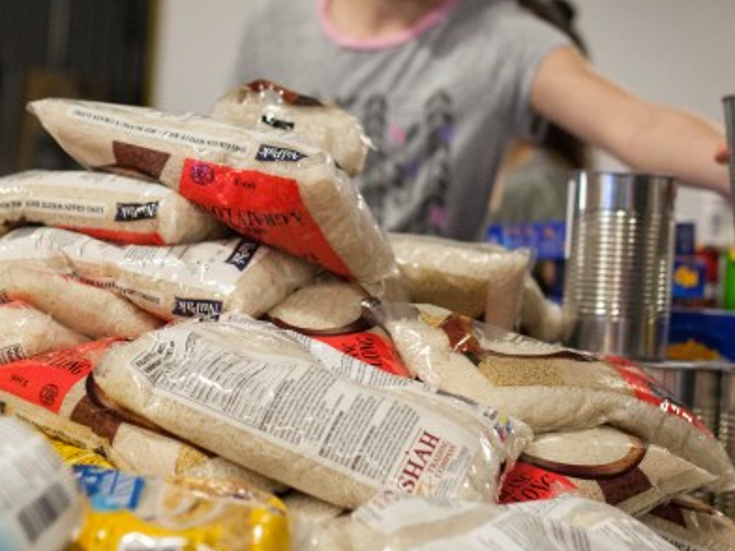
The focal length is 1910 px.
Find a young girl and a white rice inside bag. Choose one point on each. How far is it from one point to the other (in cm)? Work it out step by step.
Young girl: at (441, 23), depth ≈ 190.4 cm
White rice inside bag: at (310, 413), depth ≈ 106.7 cm
Offset across the image ≈ 32.5 cm
Depth offset = 190.4 − 106.7 = 83.7 cm
Straight-line distance = √(offset across the image² + depth offset²) = √(32.5² + 83.7²) = 89.8 cm
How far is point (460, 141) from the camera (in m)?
1.827
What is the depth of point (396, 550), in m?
0.972
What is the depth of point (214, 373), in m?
1.088
